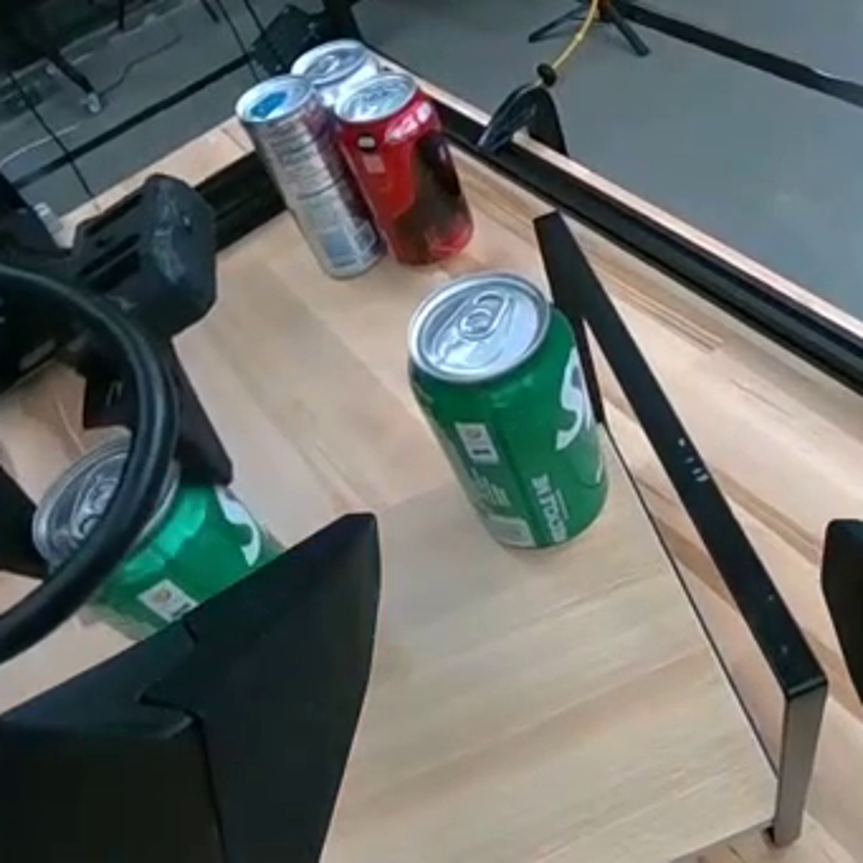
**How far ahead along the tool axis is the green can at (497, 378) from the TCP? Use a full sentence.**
Looking down the gripper's axis, the fingertips are behind the green can at (497, 378) by 7.1 inches.

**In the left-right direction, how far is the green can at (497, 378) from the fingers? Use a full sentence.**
Taken left-right from the claw, the green can at (497, 378) is located 1.1 inches left.

